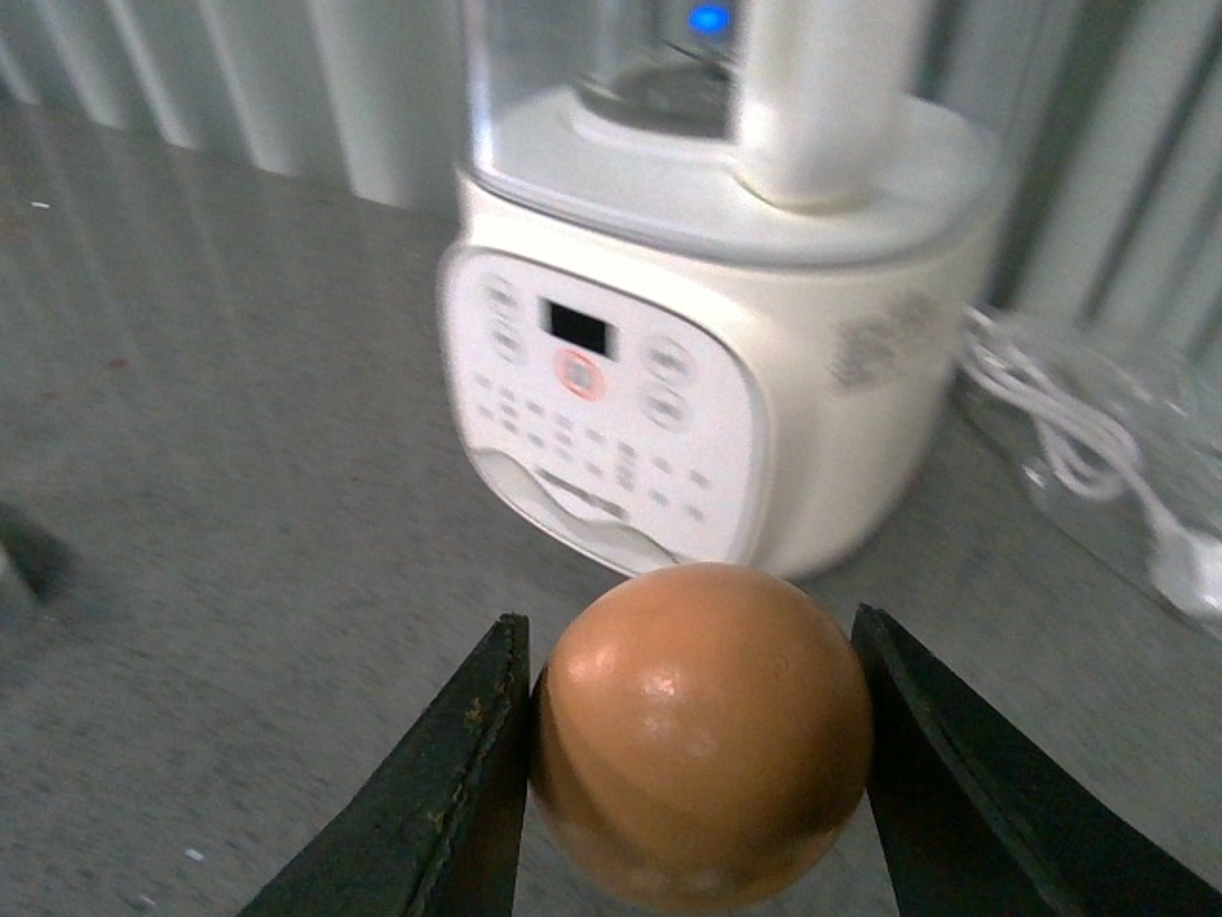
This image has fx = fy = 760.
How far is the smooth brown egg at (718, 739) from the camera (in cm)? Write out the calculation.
Physical size ≈ 3.7 cm
Endpoints: (538, 726), (869, 750)
Size in the image = √((869 - 538)² + (750 - 726)²) = 332 px
Depth = focal length × physical size / size in the image = 760 × 3.7 / 332 = 8.5 cm
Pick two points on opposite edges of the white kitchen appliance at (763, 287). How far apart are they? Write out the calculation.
Physical size ≈ 20.1 cm
Endpoints: (442, 287), (978, 287)
Size in the image = 978 - 442 = 536 px
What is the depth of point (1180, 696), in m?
0.317
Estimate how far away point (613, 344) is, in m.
0.272
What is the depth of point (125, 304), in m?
0.587
